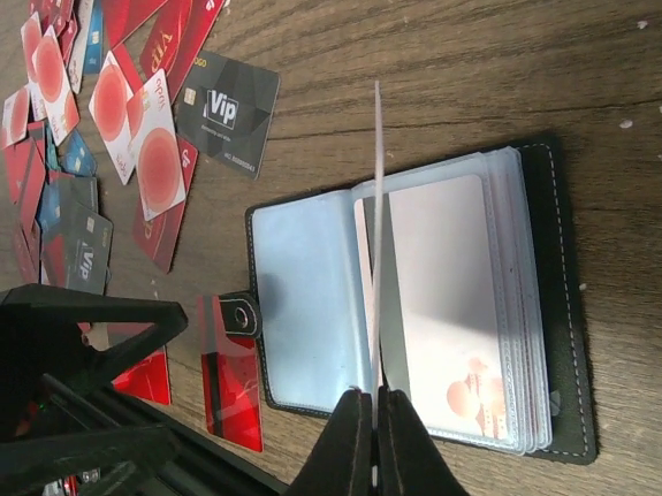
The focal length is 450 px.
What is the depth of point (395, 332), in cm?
16.7
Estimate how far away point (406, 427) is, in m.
0.074
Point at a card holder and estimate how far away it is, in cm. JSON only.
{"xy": [571, 410], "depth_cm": 13.9}
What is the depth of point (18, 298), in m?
0.213
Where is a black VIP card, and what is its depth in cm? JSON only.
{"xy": [228, 94], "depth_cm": 24.1}
